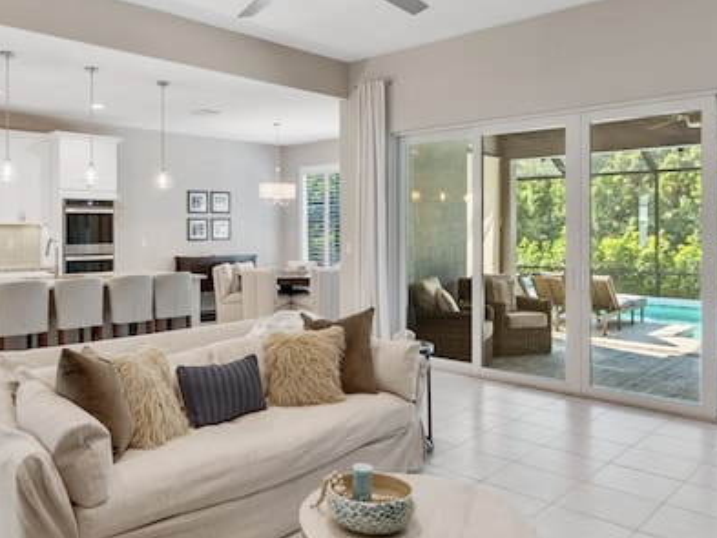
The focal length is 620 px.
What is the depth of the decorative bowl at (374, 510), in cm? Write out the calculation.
Endpoints: (316, 503), (415, 503)
Real size ≈ 30.5 cm
Size in the image = 415 - 316 = 99 px
Distance = focal length · real size / size in the image = 620 · 30.5 / 99 = 191.0 cm
